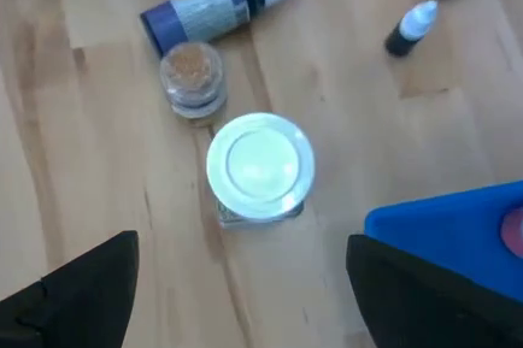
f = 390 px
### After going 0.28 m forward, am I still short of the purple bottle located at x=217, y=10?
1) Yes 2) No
2

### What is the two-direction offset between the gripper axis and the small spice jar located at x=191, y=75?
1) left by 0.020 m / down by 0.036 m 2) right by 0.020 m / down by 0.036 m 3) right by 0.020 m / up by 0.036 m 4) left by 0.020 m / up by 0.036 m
4

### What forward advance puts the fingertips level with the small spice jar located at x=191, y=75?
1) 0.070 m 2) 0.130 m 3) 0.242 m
2

